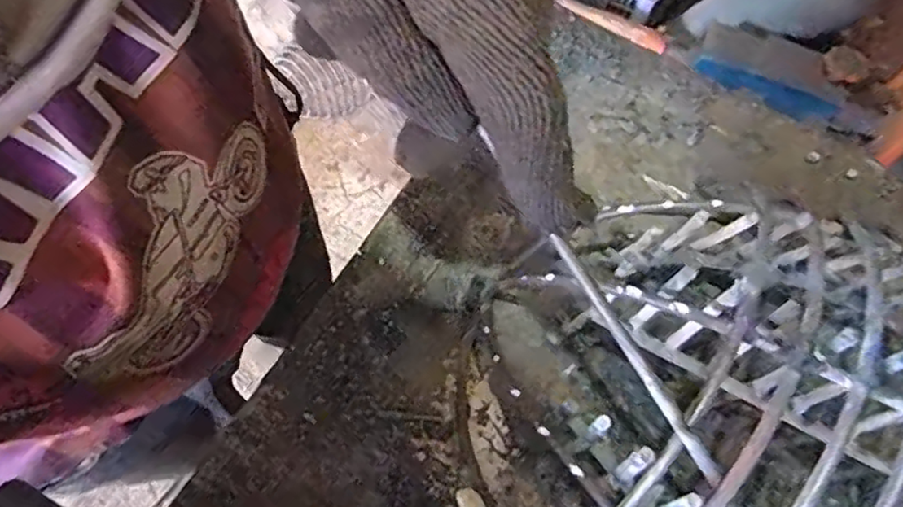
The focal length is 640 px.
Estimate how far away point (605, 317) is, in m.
0.223
